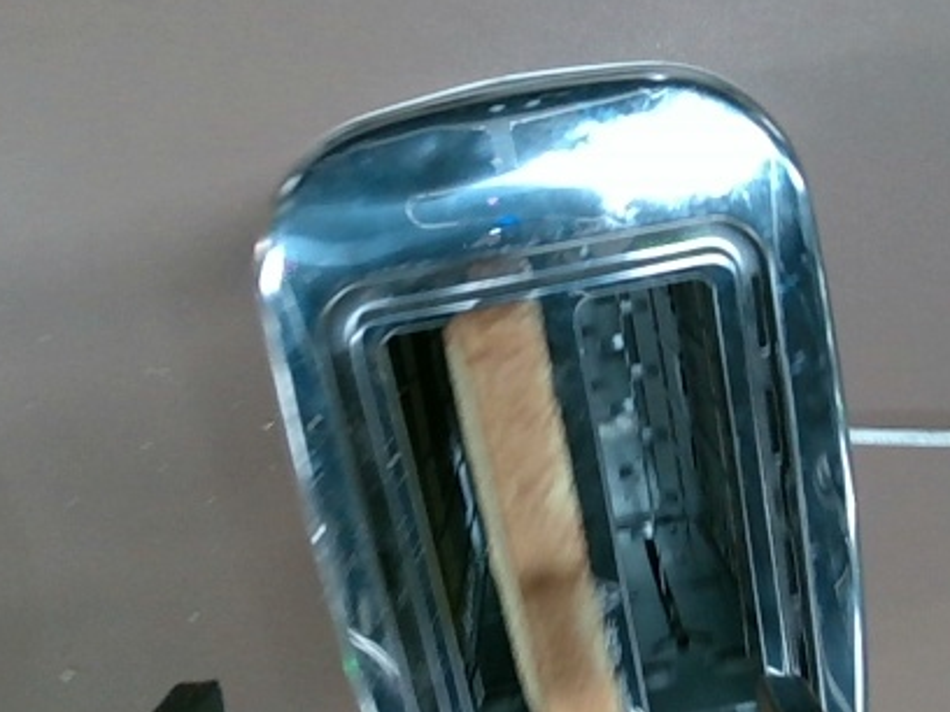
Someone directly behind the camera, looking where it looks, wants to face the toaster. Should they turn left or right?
right

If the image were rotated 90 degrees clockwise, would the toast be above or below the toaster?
above

